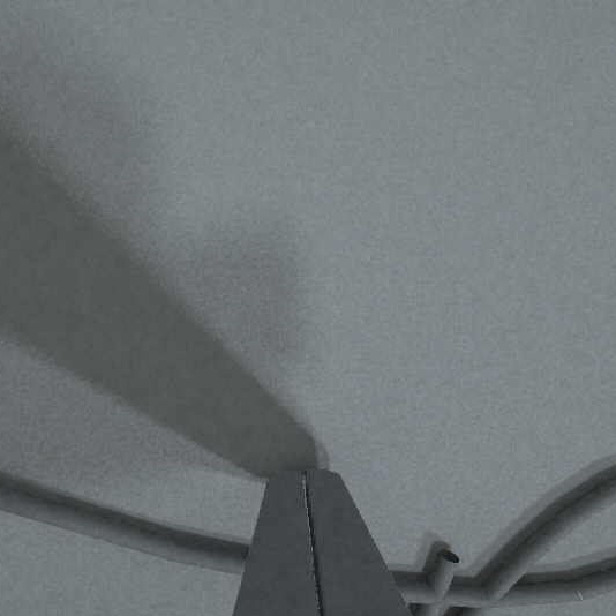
**Should the hand be moved left or right to match up with point (551, 179)?**
right

**Report point (230, 245)'s offset above or below the gripper's aim line in the gripper's own frame. No need to be exact.**
up by 45 millimeters

**What lateral and vertical jog brings the TCP onto the line toward point (363, 168)? No need to be exact.**
right by 10 millimeters, then up by 57 millimeters

